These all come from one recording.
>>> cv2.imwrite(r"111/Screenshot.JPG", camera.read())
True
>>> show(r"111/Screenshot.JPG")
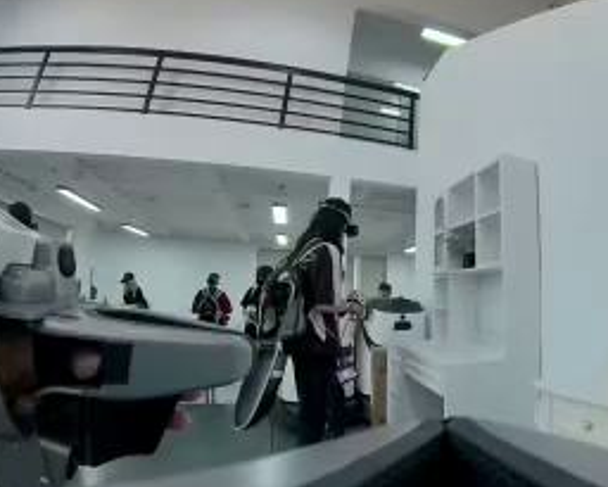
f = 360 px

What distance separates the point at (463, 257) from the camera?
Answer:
226 cm
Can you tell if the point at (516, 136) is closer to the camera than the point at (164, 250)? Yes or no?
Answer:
yes
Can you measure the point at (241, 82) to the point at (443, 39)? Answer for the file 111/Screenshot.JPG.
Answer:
291 cm
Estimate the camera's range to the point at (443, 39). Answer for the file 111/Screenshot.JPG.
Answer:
455 cm
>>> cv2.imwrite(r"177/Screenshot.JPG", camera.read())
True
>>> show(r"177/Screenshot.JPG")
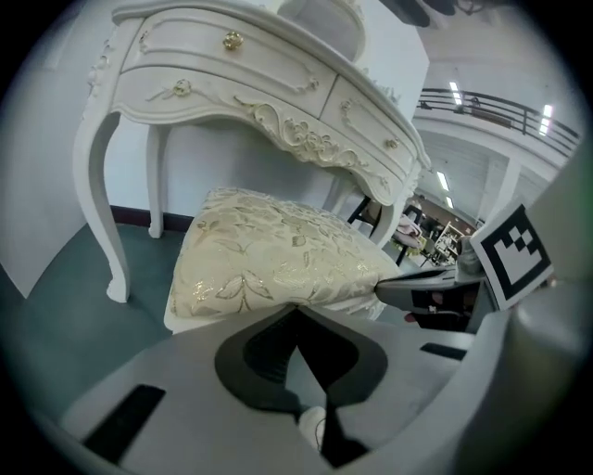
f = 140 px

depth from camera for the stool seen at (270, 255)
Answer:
12 cm
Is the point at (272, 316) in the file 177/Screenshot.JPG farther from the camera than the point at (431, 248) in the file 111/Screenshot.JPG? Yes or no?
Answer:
no
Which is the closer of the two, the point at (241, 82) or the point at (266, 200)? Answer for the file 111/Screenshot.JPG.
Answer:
the point at (241, 82)
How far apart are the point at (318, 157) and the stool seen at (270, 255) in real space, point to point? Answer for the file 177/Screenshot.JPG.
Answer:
25 cm
